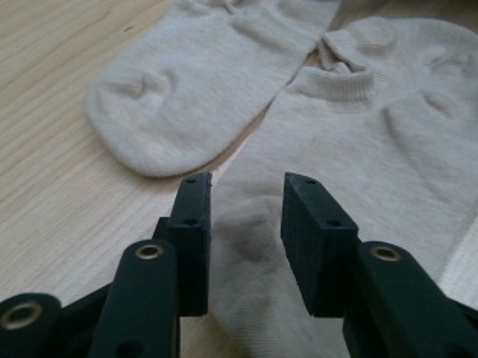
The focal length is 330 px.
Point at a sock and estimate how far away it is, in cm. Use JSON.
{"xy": [380, 125], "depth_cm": 14.4}
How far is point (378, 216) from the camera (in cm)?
12.4
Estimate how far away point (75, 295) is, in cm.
11.6
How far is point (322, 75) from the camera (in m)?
0.16
